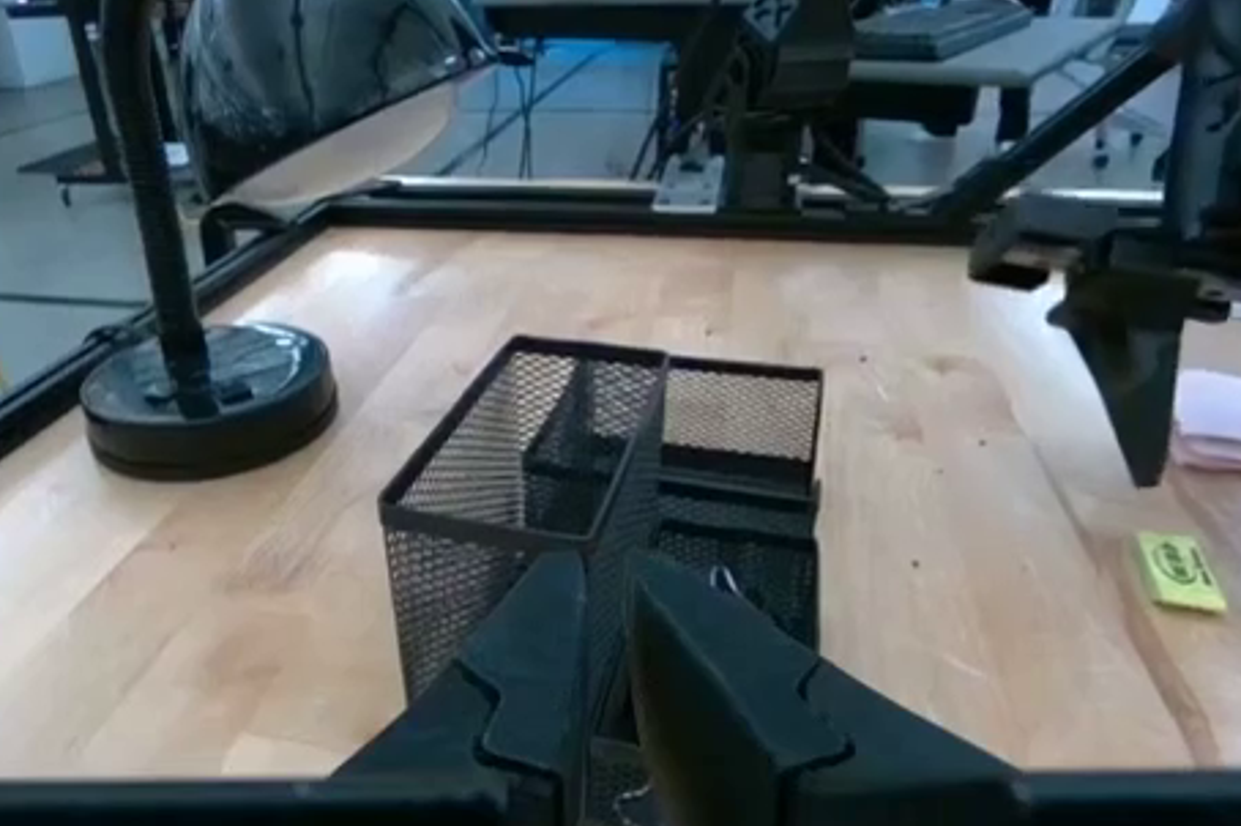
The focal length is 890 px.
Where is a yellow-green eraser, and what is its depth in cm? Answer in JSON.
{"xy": [1176, 567], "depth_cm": 32.8}
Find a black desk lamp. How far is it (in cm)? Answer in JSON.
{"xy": [332, 42], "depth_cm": 30.9}
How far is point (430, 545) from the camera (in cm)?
20.7
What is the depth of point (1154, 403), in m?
0.32
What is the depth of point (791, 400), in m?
0.37
